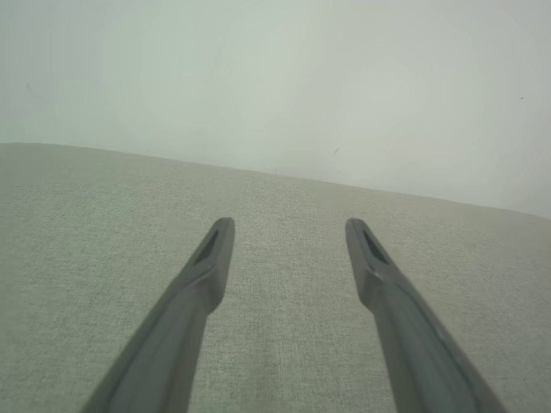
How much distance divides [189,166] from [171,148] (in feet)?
0.699

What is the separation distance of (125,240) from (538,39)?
2.686 ft

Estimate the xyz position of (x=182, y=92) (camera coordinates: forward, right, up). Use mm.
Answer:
(533, -173, 214)

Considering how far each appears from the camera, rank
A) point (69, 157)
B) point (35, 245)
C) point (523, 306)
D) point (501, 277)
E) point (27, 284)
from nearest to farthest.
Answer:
1. point (27, 284)
2. point (35, 245)
3. point (523, 306)
4. point (501, 277)
5. point (69, 157)

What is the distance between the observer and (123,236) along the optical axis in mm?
242

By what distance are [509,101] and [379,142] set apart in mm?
304

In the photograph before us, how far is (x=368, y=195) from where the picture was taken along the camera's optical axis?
428 millimetres

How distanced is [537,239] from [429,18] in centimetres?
42.9

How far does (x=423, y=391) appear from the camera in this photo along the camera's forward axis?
5.3 centimetres

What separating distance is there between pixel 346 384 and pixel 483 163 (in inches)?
28.43

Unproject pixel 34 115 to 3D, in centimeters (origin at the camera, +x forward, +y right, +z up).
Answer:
(52.1, -45.1, 17.2)

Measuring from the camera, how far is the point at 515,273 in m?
0.309

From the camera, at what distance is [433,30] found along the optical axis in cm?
52.1

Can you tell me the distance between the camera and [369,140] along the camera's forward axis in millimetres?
619

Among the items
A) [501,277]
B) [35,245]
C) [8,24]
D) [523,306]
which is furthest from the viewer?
[8,24]

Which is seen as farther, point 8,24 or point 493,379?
point 8,24

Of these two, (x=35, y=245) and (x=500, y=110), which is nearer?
(x=35, y=245)

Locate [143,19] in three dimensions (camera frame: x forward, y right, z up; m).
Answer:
(0.470, -0.219, 0.312)

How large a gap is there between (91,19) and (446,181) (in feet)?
2.645

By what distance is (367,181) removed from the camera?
66.7 centimetres

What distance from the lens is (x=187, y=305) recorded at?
7.1 centimetres

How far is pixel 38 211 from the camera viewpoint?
9.89 inches

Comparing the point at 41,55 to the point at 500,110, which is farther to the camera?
the point at 500,110
